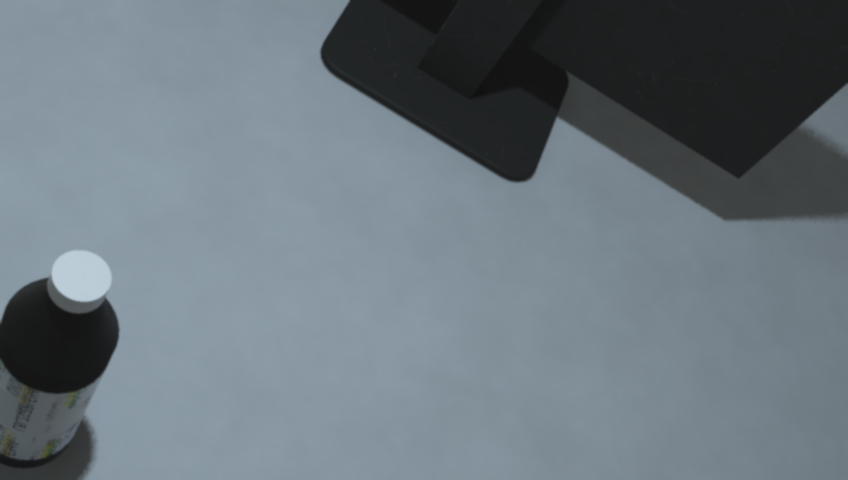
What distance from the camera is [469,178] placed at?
3.326 ft

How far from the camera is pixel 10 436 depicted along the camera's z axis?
68.7cm

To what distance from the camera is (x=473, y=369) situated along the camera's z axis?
2.986ft

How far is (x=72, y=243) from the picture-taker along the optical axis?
2.690 ft

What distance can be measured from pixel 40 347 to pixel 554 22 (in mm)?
549

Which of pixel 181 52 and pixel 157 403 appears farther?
pixel 181 52

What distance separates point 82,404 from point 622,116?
2.135 feet

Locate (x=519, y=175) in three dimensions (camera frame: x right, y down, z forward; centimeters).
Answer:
(8.5, -5.7, 102.8)

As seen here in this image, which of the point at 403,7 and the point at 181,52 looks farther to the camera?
the point at 403,7

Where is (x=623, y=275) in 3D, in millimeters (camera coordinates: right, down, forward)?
(177, 32, 1032)

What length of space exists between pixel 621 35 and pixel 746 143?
15.1 cm

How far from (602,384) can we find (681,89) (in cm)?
26.3

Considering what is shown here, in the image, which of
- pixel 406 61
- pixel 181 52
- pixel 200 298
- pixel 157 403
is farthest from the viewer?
pixel 406 61

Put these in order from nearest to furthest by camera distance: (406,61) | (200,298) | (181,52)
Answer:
1. (200,298)
2. (181,52)
3. (406,61)

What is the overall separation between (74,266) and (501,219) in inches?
18.87

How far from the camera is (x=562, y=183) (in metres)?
1.059

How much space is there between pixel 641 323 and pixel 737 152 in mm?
175

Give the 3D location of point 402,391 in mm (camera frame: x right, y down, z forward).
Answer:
(-16, 114, 872)

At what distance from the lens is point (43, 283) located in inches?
24.26

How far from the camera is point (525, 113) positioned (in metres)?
1.072

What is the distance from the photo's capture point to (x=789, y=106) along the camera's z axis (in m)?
0.975

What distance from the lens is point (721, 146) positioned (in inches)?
40.48

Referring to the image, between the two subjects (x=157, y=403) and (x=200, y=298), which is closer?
(x=157, y=403)
